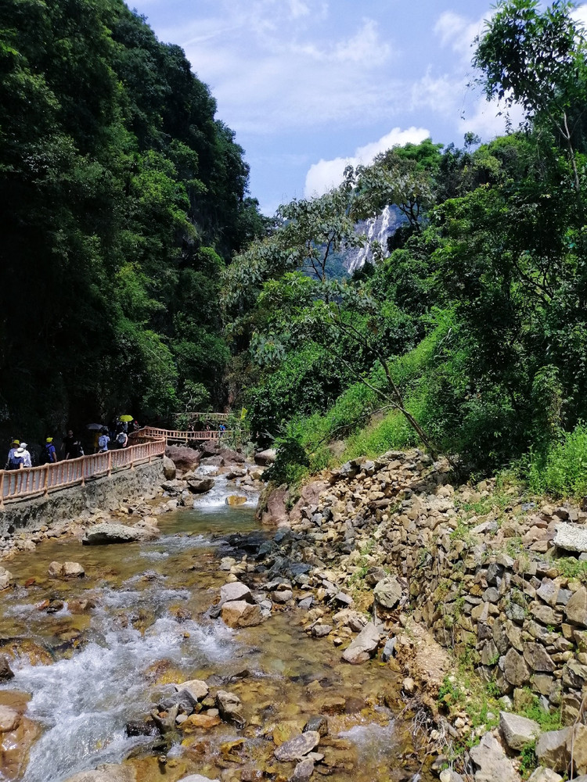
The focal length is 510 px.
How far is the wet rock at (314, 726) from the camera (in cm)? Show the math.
Endpoints: (303, 728), (328, 728)
Actual size ≈ 27.0 cm
Size in the image = 328 - 303 = 25 px
Depth = focal length * actual size / size in the image = 510 * 27.0 / 25 = 550.8 cm
